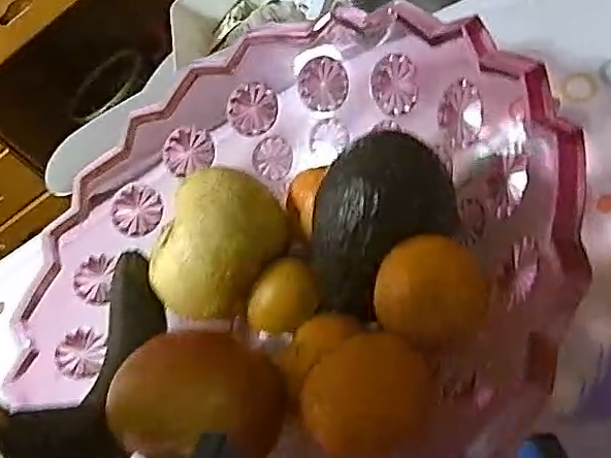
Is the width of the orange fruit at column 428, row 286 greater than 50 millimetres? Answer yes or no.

no

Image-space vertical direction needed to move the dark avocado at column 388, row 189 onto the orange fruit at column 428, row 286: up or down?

down

